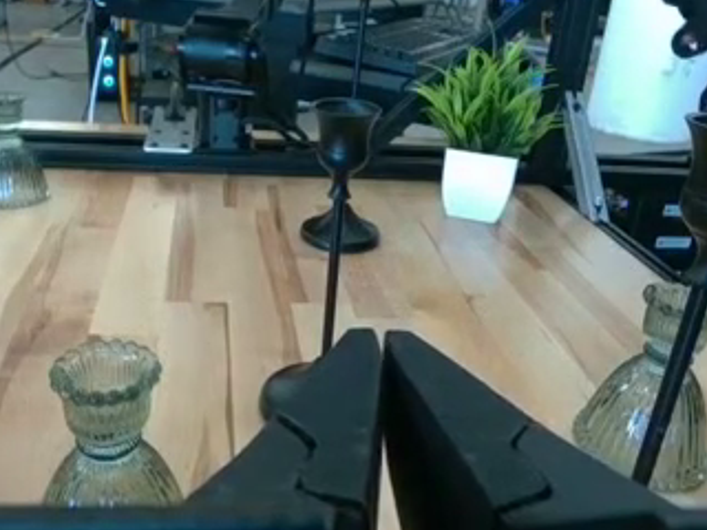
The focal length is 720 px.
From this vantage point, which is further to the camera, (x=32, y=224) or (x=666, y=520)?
(x=32, y=224)

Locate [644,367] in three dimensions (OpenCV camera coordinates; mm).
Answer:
(142, 50, 361)

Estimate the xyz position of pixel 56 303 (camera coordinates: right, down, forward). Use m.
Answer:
(-0.191, 0.025, 0.452)

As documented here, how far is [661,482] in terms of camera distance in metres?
0.322

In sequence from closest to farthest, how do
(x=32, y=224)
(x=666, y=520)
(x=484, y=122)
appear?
(x=666, y=520) → (x=32, y=224) → (x=484, y=122)

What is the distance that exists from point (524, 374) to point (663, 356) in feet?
0.316

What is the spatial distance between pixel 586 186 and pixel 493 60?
15.0 cm

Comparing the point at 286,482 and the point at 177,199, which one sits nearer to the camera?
the point at 286,482

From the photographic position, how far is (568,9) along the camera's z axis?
726mm

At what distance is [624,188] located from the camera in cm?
72.2

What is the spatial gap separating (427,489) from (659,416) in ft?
0.551

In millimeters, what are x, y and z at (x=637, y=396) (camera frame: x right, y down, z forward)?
(138, 64, 359)

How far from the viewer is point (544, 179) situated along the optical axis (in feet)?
2.436

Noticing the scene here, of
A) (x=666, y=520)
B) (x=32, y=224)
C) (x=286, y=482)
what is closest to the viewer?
(x=666, y=520)

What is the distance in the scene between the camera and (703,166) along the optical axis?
0.199 meters

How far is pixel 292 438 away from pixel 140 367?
0.640ft

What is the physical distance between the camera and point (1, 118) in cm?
59.5

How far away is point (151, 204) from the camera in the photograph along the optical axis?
1.941 feet

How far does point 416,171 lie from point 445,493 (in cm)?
66.3

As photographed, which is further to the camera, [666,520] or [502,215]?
[502,215]

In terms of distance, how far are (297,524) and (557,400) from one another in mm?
401

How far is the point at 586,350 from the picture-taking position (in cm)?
46.6

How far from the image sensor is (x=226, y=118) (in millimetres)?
712
